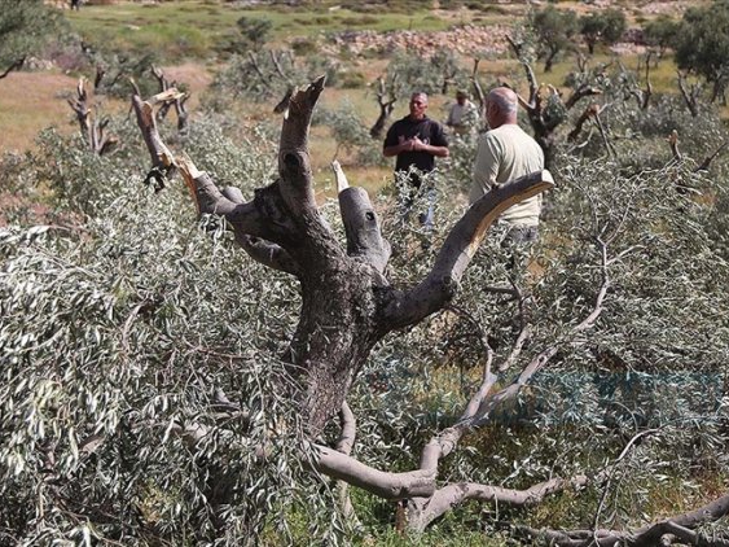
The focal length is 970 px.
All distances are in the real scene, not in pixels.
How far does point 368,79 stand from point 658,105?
21.2m

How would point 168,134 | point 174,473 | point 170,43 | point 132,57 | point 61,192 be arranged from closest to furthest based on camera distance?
point 174,473
point 61,192
point 168,134
point 132,57
point 170,43

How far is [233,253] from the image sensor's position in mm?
5047

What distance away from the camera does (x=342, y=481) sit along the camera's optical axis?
418cm

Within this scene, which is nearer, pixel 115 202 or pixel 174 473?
pixel 174 473

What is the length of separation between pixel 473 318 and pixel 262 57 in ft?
101

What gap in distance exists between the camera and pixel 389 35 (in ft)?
197

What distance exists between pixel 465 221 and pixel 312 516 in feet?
4.78

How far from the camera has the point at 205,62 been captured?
49.5 metres

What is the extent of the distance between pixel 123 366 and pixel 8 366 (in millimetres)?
338

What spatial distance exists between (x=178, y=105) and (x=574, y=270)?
1027 cm

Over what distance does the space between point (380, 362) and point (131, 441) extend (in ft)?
6.57

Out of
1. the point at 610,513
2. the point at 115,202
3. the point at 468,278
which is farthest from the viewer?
the point at 468,278

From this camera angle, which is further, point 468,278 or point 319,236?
point 468,278

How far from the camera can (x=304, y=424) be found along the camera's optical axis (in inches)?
140

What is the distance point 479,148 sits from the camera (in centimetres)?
669

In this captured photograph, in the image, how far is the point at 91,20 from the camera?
208 ft

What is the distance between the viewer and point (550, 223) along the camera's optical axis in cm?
803

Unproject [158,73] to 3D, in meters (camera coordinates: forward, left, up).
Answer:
(17.41, 3.72, 3.62)

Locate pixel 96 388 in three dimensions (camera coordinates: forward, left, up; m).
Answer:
(2.90, 0.81, -0.35)

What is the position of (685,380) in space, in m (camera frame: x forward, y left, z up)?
(5.27, -1.73, -0.58)

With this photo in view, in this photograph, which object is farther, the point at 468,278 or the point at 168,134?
the point at 168,134

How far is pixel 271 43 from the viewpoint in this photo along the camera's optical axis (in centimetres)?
5499
